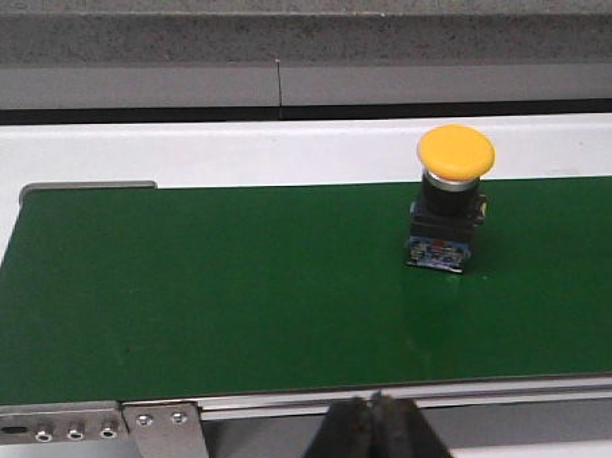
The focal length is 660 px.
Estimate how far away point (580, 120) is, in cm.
60.0
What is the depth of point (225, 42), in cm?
51.7
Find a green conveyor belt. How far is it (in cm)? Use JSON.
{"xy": [134, 292], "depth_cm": 35.5}
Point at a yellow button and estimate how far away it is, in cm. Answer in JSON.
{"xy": [457, 154], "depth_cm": 32.2}
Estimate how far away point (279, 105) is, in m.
0.573
